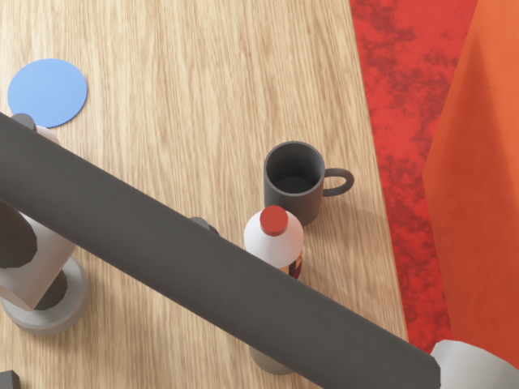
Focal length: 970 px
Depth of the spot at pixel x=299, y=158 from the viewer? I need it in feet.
3.8
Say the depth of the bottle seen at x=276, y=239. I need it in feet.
3.4
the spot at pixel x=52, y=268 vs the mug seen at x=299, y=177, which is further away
mug seen at x=299, y=177
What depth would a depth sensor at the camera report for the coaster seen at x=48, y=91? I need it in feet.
4.1
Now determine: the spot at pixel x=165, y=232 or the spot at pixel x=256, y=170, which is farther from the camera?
spot at pixel x=256, y=170
